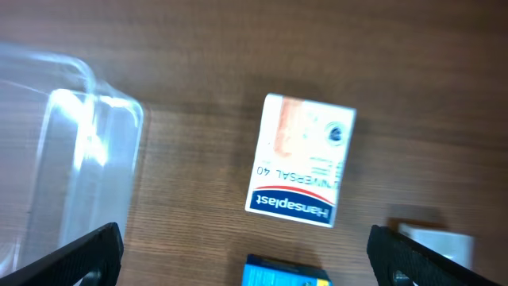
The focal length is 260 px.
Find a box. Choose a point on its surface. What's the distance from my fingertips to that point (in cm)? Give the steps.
Where the fingertips would meet: at (251, 236), depth ≈ 9.5 cm
Box: at (305, 129), depth ≈ 22.6 cm
Forward = object depth - fingertip depth = 22.6 - 9.5 = 13.1 cm
Right of the fingertips ≈ 4.8 cm
Down from the fingertips ≈ -4.5 cm
Straight-line distance = √(forward² + right² + down²) = √(13.1² + 4.8² + (-4.5)²) = 14.7 cm
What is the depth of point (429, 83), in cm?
26.1
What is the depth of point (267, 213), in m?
0.228
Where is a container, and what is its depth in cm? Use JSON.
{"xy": [71, 120], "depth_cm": 27.7}
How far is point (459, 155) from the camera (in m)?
0.258
